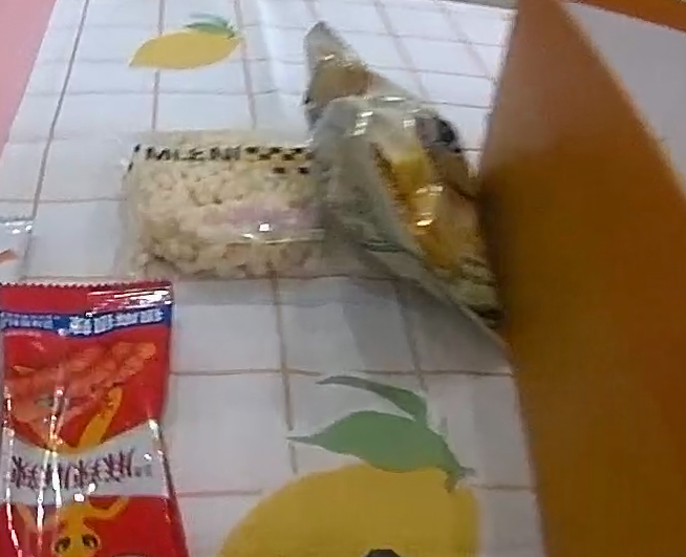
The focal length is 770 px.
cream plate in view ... No.
point x=196, y=151 distance from viewpoint (m) ... 0.319
red packet pixel ... x=87, y=467
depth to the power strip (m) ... Not in this picture.
point x=48, y=214 depth from viewpoint (m) ... 0.309
